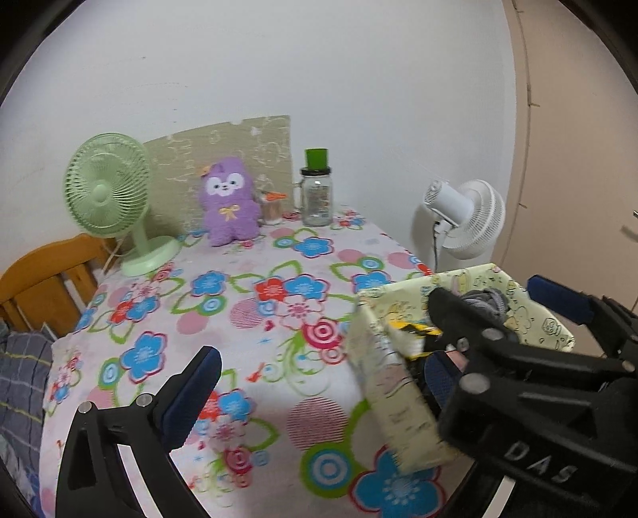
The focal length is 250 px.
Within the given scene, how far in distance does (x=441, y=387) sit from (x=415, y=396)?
0.06 m

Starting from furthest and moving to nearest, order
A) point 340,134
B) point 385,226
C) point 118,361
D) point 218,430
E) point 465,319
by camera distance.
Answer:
point 385,226 > point 340,134 > point 118,361 > point 218,430 > point 465,319

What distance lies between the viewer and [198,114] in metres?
0.46

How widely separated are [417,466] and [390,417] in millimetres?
45

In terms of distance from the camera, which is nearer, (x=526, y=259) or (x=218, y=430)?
(x=218, y=430)

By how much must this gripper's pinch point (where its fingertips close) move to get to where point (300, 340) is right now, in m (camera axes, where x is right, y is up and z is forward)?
(-0.026, -0.042, 0.169)

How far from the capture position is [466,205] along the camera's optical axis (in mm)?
654

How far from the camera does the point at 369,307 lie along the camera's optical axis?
202 millimetres

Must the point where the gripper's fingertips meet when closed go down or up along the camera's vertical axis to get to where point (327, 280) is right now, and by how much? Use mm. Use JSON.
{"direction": "up", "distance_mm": 32}

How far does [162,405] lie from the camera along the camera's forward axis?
6.3cm

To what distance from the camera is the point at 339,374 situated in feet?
0.84

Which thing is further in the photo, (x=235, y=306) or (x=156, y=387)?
(x=235, y=306)

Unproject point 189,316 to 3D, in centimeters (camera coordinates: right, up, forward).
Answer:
(-20.3, -5.9, 33.5)

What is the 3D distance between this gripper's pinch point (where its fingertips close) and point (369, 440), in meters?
0.14

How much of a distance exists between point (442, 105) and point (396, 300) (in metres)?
0.82

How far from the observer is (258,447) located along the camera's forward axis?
18.6 centimetres

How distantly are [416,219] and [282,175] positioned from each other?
519 millimetres

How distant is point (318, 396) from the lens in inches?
9.21

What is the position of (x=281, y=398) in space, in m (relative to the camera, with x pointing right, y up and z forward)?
(-0.042, -0.125, 0.232)

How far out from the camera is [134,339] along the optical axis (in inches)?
11.37

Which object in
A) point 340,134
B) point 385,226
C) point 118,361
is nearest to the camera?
point 118,361

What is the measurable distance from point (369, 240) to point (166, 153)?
55.6 cm

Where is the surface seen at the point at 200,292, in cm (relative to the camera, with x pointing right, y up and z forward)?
(-20.7, -2.4, 38.5)

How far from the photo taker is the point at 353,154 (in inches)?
25.83

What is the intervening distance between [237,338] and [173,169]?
1.640 feet

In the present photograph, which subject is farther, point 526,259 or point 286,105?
point 526,259

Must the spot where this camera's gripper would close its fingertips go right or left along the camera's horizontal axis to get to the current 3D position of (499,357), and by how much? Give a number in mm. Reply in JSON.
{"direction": "right", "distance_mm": 52}
